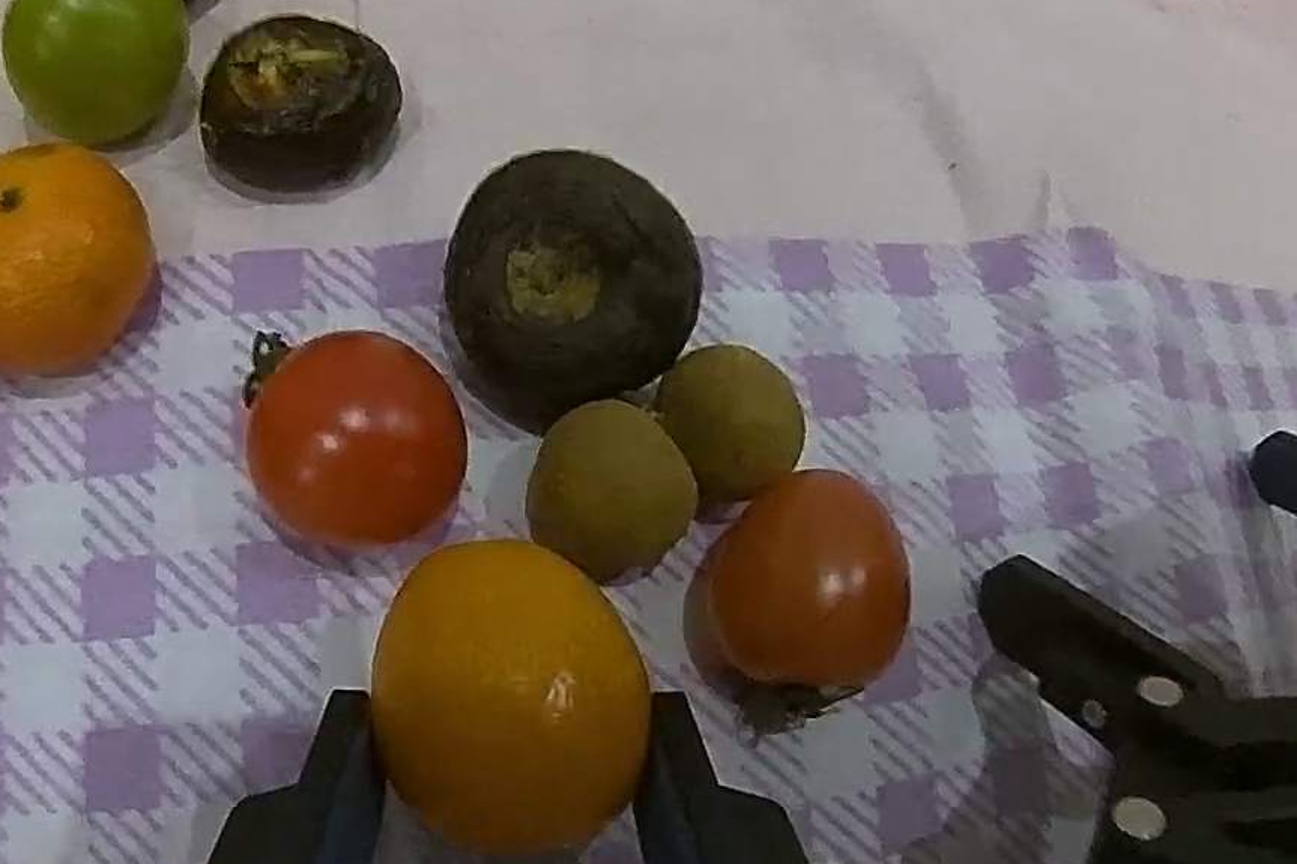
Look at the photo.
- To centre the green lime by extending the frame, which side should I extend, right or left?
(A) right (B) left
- B
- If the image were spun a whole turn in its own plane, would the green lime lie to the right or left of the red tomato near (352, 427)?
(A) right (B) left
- B
